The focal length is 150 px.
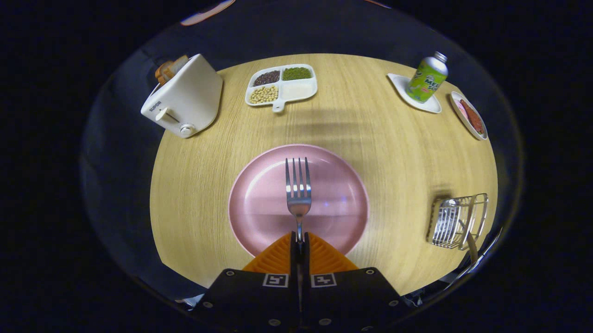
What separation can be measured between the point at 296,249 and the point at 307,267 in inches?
1.19

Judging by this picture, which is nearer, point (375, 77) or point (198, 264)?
point (198, 264)

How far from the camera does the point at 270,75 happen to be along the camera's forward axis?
12.11 inches

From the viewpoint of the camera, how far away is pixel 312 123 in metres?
0.267

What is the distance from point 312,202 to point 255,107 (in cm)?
25.7

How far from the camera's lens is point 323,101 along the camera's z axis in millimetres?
275

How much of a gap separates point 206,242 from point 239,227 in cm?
12.2

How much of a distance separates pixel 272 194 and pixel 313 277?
0.181m

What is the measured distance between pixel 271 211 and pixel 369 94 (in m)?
0.329

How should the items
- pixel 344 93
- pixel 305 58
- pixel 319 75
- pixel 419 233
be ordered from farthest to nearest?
1. pixel 305 58
2. pixel 319 75
3. pixel 344 93
4. pixel 419 233

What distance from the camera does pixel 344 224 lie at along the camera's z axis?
0.204 m

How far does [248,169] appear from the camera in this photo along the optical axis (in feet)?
0.750

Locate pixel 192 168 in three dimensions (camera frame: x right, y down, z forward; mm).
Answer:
(-249, -11, 286)

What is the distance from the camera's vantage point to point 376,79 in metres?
0.273

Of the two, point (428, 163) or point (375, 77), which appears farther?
point (375, 77)

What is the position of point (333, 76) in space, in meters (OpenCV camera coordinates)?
(0.081, -0.271, 0.293)

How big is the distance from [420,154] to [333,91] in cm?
23.2

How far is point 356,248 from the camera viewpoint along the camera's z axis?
0.202 m

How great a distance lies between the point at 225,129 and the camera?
297mm

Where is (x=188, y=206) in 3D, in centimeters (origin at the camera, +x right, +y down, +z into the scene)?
(-24.9, 8.6, 26.4)

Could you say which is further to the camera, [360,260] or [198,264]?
[198,264]

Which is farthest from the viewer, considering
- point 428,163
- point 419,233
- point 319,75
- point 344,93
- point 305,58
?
point 305,58

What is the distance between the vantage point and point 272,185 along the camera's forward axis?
0.779 ft
